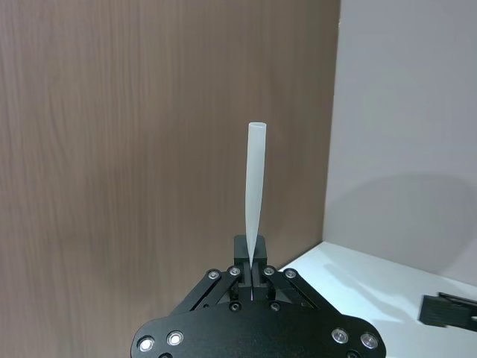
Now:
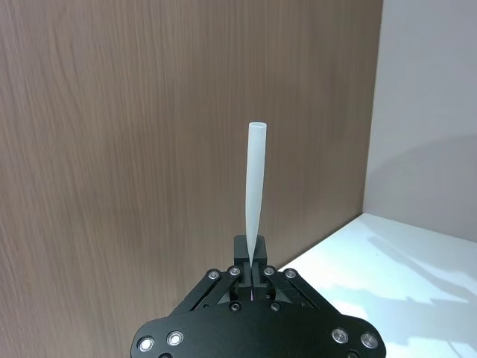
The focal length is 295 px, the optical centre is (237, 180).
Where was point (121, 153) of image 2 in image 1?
[98, 189]
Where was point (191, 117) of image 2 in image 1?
[162, 158]
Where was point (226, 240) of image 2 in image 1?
[192, 266]
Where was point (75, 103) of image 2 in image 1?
[62, 148]
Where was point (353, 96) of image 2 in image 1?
[311, 137]
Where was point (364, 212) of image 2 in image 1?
[323, 240]
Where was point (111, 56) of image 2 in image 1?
[95, 109]
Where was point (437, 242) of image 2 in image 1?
[385, 269]
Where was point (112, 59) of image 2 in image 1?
[96, 112]
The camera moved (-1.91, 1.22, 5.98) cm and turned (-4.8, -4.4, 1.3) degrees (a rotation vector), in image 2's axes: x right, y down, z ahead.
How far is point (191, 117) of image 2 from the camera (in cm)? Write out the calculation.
Match in image 1: (162, 158)
Lens distortion: small
Without the rotation = (162, 158) rotated by (4.8, 4.4, -1.3) degrees = (184, 135)
Shift in y = 135 - 117 = 18 px
Pixels from centre = 135 - 180 = -45 px
Depth = (focal length · move down - pixels from centre · move ahead) / shift = (295 · 1.22 - (-45) · 5.98) / 18 = (359.9 - (-269.1)) / 18 = 629 / 18 = 34.9 cm
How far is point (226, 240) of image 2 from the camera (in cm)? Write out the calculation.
Match in image 1: (192, 266)
Lens distortion: small
Without the rotation = (192, 266) rotated by (4.8, 4.4, -1.3) degrees = (217, 240)
Shift in x = 217 - 226 = -9 px, too small to triangulate
Depth ≈ 43.9 cm
